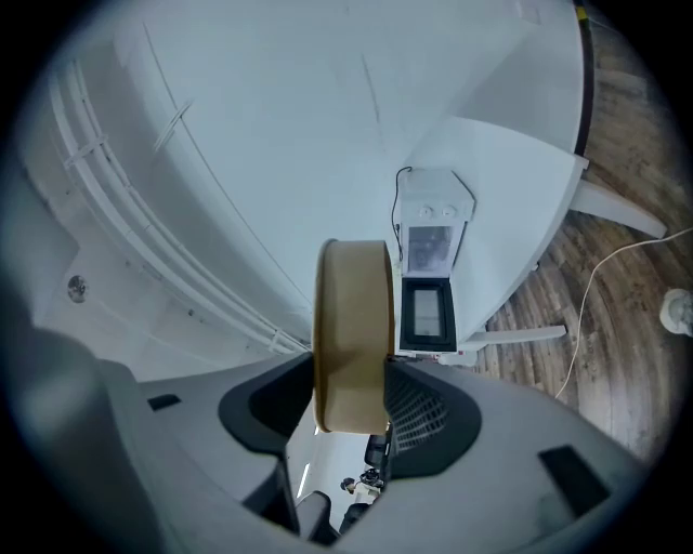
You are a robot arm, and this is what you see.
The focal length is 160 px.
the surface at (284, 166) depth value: 32.9 in
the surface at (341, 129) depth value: 24.8 in
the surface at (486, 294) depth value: 17.1 in
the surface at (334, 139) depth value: 26.6 in
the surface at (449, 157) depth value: 23.6 in
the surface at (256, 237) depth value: 56.2 in
